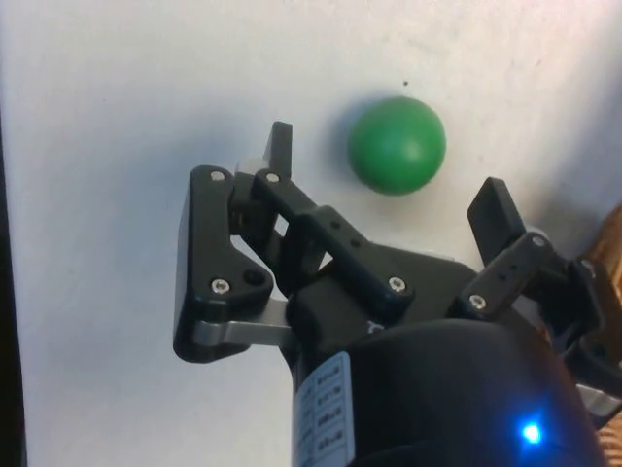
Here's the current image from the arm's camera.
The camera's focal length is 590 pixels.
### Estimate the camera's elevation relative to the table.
It's 27.2 centimetres up.

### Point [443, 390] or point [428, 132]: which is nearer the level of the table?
Point [428, 132] is lower.

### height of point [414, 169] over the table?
Its height is 4.2 centimetres.

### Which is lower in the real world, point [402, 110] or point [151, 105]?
It's point [151, 105].

